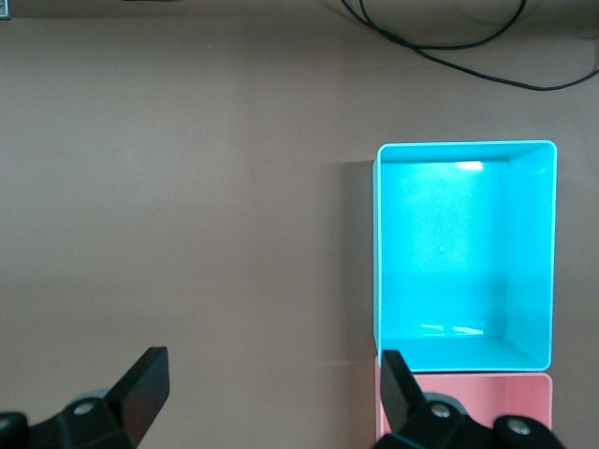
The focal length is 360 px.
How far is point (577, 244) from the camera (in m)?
0.591
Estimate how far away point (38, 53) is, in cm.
60.1
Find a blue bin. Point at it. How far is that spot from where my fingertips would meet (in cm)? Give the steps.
Where the fingertips would meet: at (277, 357), depth ≈ 16.4 cm
Blue bin: at (464, 210), depth ≈ 59.3 cm
Forward = object depth - fingertip depth = 59.3 - 16.4 = 42.9 cm
Right of the fingertips ≈ 27.8 cm
Down from the fingertips ≈ -8.4 cm
Distance = √(forward² + right² + down²) = √(42.9² + 27.8² + (-8.4)²) = 51.8 cm
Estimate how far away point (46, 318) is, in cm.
63.0
